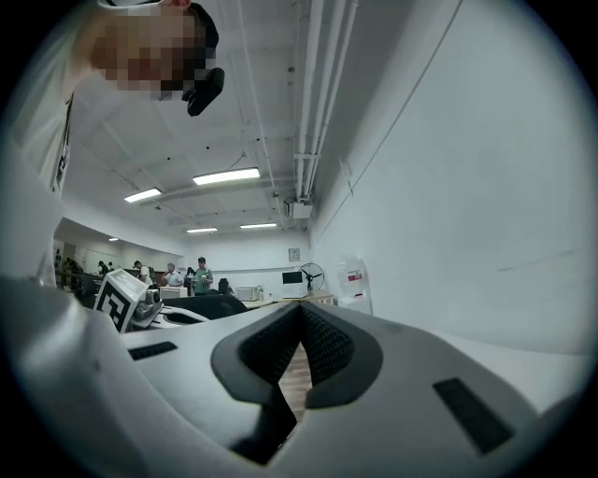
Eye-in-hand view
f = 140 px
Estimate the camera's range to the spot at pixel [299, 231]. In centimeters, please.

Approx. 626.6cm

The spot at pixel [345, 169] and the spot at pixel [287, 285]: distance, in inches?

Approx. 94.7in

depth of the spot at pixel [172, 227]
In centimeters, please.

Approx. 542.0cm

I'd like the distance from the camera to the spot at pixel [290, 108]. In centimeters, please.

Approx. 196.1cm

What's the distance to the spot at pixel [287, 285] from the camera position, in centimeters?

Approx. 286.4cm

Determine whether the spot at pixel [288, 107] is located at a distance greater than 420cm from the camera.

No

